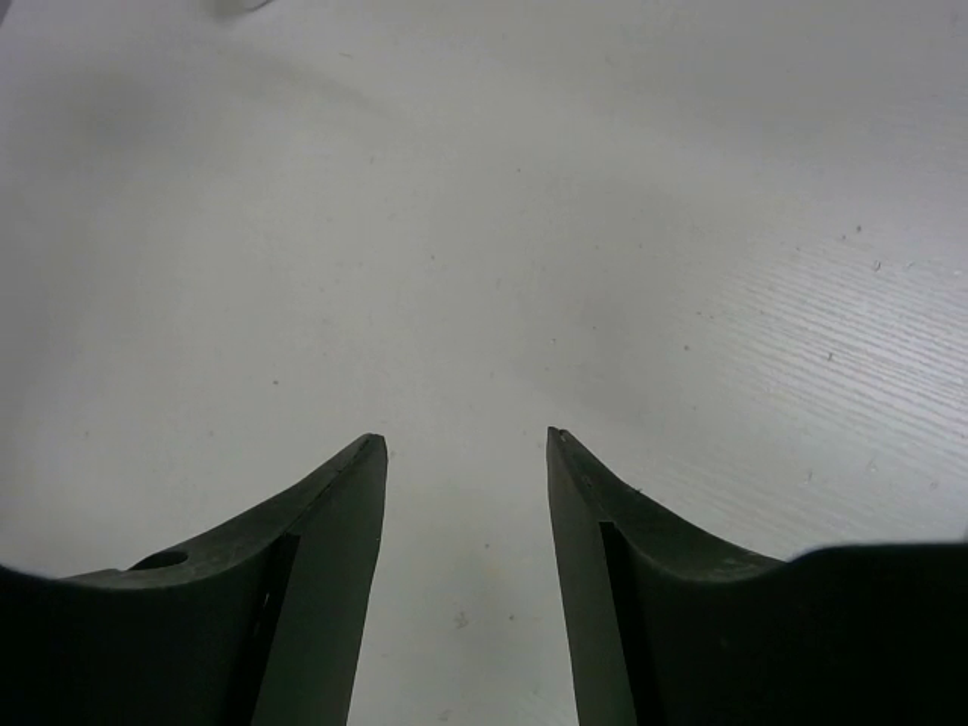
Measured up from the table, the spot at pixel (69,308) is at zero millimetres.
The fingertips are one hundred fifty millimetres off the table.
